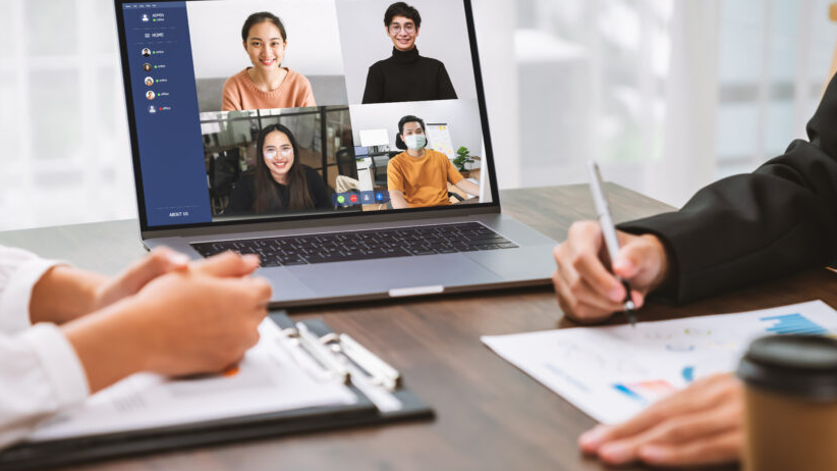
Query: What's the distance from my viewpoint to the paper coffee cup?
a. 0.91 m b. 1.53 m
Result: a.
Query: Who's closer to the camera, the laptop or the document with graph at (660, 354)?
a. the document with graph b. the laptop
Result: a.
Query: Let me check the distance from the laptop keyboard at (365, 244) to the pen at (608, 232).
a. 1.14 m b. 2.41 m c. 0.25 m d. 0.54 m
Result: c.
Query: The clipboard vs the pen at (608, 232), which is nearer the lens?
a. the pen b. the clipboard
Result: b.
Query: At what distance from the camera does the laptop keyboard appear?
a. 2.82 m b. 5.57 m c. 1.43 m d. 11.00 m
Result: c.
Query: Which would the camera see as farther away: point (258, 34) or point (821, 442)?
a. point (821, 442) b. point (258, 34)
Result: b.
